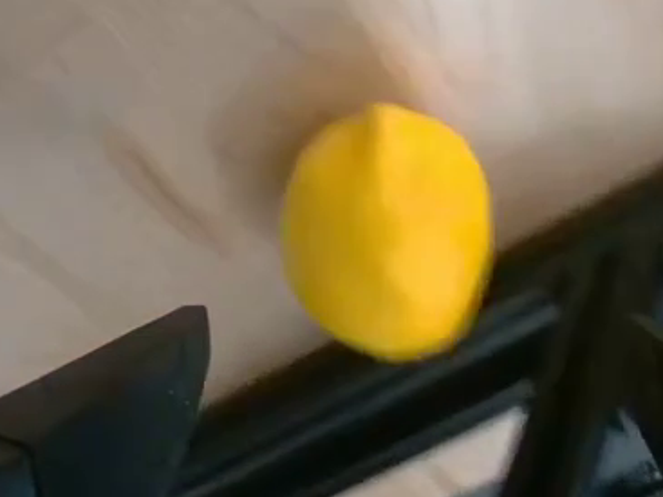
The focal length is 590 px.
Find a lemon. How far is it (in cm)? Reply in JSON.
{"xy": [389, 199], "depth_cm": 12.3}
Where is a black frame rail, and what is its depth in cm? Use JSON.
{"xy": [345, 412], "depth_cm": 21.5}
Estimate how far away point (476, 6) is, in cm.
13.3
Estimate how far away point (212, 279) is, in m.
0.17
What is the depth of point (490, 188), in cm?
17.3
